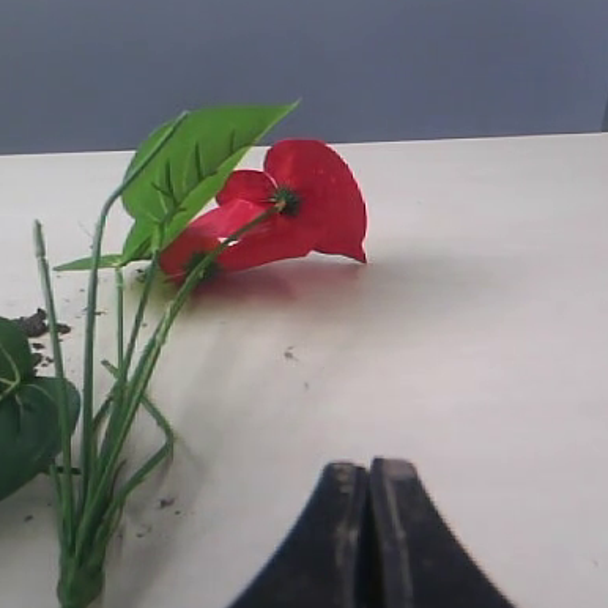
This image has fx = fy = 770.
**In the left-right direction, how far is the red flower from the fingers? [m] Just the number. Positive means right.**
-0.036

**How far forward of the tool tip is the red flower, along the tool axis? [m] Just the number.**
0.369

